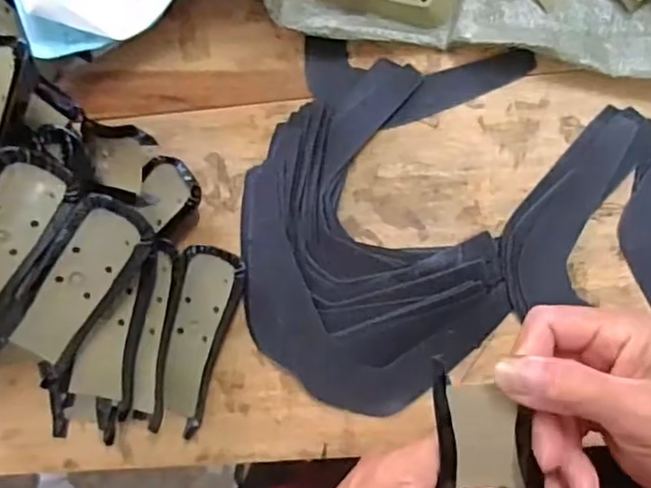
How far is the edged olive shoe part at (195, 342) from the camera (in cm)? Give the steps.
Opposite edges: (218, 248), (183, 437)
Real size ~ 12.3 cm
Apparent size = sqrt((218 - 183)**2 + (437 - 248)**2) = 192 px
Focal length ~ 620 px
Distance from the camera = focal length * real size / apparent size = 620 * 12.3 / 192 = 39.7 cm
